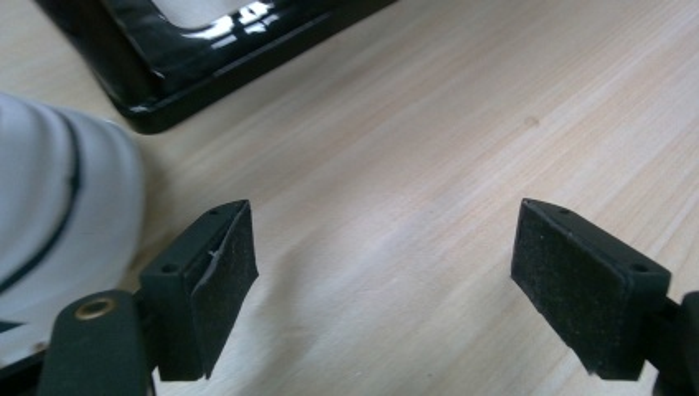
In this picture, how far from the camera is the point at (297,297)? 12.1 cm
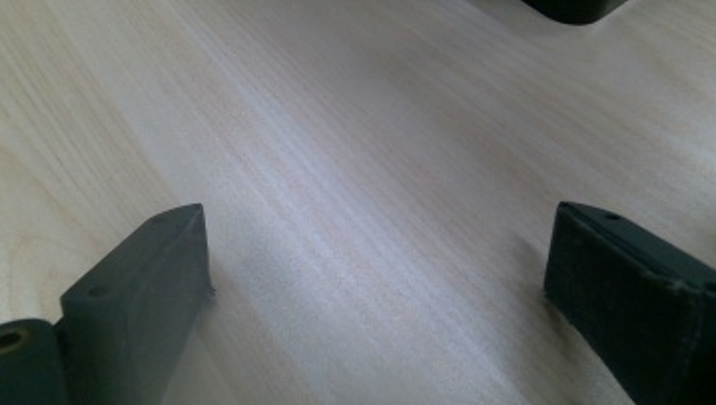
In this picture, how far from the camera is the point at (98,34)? 14.3 cm
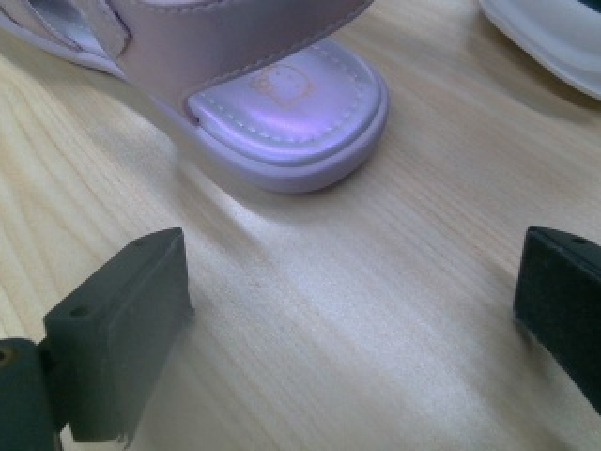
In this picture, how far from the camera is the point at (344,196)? 11.7 cm
